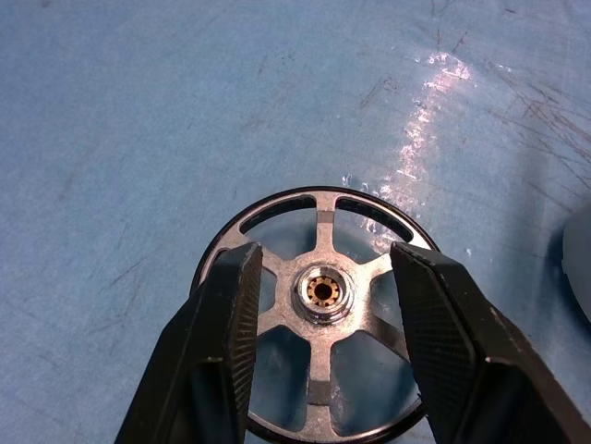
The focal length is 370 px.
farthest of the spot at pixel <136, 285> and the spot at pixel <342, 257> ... The spot at pixel <136, 285>
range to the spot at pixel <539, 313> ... 5.6 inches
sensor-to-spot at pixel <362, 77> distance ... 7.7 inches
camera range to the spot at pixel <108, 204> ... 6.3 inches
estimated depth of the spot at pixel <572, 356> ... 5.3 inches
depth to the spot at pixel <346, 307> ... 4.4 inches
